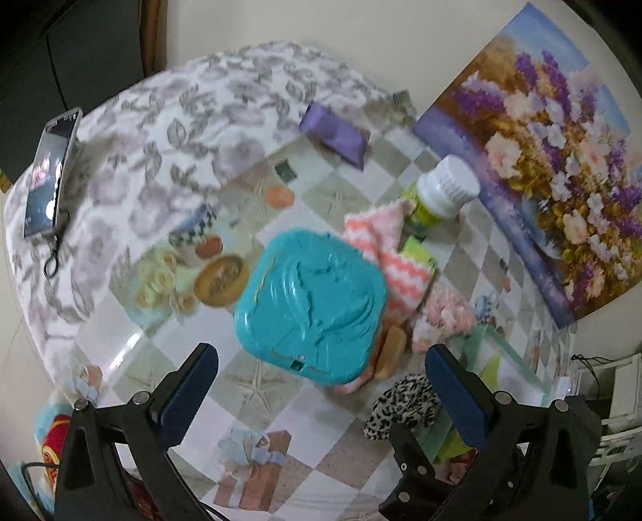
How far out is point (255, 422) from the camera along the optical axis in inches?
7.06

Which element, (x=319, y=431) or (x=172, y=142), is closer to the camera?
(x=319, y=431)

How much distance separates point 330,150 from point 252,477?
37.1 cm

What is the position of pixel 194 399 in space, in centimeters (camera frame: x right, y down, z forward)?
(-5.0, 5.0, 8.0)

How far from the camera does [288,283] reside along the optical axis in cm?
13.2

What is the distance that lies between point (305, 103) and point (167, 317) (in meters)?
0.345

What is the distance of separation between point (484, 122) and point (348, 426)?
0.480m

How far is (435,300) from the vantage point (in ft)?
0.818

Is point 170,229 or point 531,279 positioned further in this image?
point 531,279

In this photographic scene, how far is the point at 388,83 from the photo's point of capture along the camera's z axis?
1.297 ft

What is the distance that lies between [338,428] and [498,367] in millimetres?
257

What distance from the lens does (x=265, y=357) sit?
123 mm

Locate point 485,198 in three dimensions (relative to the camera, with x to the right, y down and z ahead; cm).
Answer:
(30.9, -14.3, 36.8)

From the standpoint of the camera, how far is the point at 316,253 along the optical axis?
142 millimetres

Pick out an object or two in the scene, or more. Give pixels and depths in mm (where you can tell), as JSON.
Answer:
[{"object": "phone", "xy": [50, 172]}, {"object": "floral cushion", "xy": [180, 120], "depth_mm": 239}, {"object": "teal lidded box", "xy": [313, 304], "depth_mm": 132}]

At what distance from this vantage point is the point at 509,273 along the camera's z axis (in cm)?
34.3

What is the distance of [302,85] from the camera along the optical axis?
32.6 cm

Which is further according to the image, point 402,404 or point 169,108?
point 169,108
